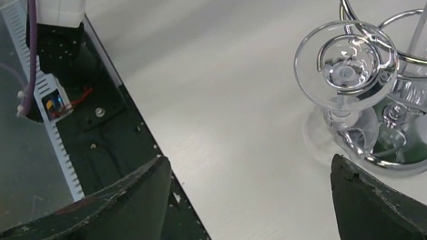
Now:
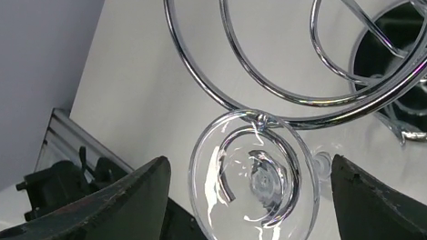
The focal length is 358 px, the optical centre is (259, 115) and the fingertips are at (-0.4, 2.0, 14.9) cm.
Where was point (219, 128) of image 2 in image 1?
[330, 29]
